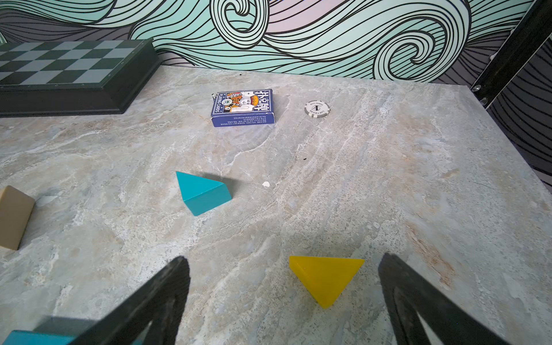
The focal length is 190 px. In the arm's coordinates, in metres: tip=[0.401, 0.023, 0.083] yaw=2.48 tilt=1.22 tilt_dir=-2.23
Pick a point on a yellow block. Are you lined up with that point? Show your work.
Yellow block: pixel (325, 274)
Going straight down, the gripper lands at: (283, 313)
Error right in the image ≈ 0.033 m
Error up in the image ≈ 0.019 m
Image right, in the arm's axes = (cos(yaw), sin(yaw)) = (cos(2.48), sin(2.48)) = (-0.789, 0.614)
Image up, in the arm's axes = (-sin(yaw), cos(yaw)) = (-0.614, -0.789)
Move = error right × image right + error up × image up = 0.033 × (-0.789, 0.614) + 0.019 × (-0.614, -0.789) = (-0.038, 0.005) m
Target = tip + move = (0.401, 0.023) + (-0.038, 0.005) = (0.363, 0.028) m
Length of the move = √((-0.038)² + 0.005²) = 0.038 m
Lined up (within 0.02 m)? 0.038 ≥ 0.02, so no
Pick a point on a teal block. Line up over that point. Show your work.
Teal block: pixel (205, 193)
Going straight down, the gripper lands at: (283, 313)
Error right in the image ≈ -0.075 m
Error up in the image ≈ 0.086 m
Image right, in the arm's axes = (cos(yaw), sin(yaw)) = (cos(2.48), sin(2.48)) = (-0.789, 0.614)
Image up, in the arm's axes = (-sin(yaw), cos(yaw)) = (-0.614, -0.789)
Move = error right × image right + error up × image up = -0.075 × (-0.789, 0.614) + 0.086 × (-0.614, -0.789) = (0.006, -0.114) m
Target = tip + move = (0.401, 0.023) + (0.006, -0.114) = (0.407, -0.091) m
Length of the move = √(0.006² + (-0.114)²) = 0.114 m
Lined up before moving (within 0.02 m)? 0.114 ≥ 0.02, so no
